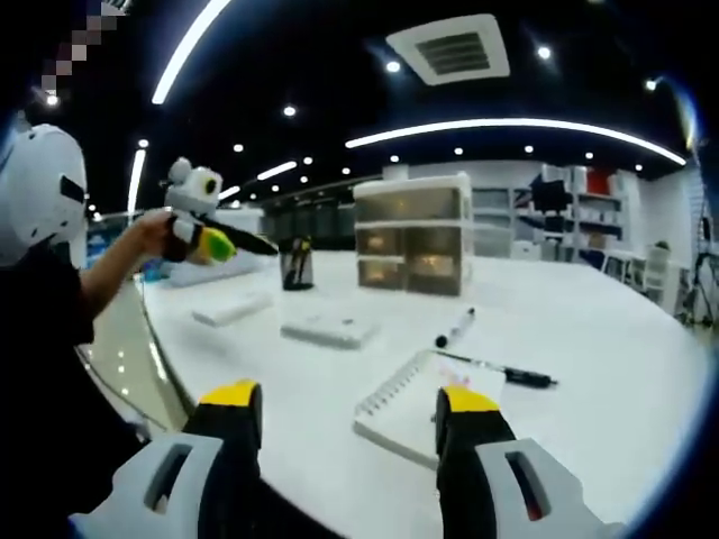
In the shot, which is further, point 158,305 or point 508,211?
point 508,211

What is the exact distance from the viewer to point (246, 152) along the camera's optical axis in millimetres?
3979

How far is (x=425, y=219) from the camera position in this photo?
41.2 cm

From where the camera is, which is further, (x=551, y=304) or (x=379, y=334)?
(x=551, y=304)

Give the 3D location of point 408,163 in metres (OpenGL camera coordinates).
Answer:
(1.311, 2.702, -5.052)

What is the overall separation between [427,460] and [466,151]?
18.194 ft

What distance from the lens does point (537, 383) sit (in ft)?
0.483

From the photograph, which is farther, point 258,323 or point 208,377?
point 258,323

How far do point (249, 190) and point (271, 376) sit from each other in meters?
6.222

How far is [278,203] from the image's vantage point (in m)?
5.515

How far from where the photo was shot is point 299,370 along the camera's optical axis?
0.738 ft

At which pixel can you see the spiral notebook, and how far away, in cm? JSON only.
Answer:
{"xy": [421, 418], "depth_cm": 13.6}

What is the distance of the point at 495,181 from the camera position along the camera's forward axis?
412.8cm

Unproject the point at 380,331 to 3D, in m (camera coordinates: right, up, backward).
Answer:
(0.036, -0.071, -0.309)

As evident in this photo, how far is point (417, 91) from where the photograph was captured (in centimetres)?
239.5

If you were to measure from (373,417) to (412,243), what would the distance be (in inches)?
13.78

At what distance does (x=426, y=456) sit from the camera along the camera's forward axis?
106 millimetres

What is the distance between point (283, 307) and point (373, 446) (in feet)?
1.136

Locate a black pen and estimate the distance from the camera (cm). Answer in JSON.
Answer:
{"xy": [500, 371], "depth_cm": 17.5}
